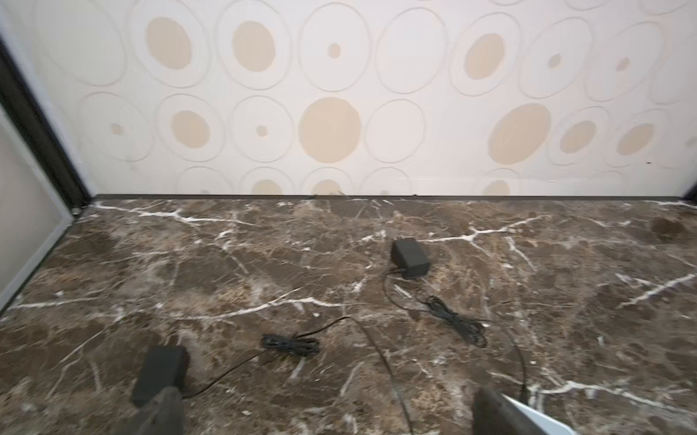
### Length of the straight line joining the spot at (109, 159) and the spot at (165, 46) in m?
0.211

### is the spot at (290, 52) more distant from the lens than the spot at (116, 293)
yep

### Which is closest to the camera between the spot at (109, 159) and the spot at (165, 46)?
spot at (165, 46)

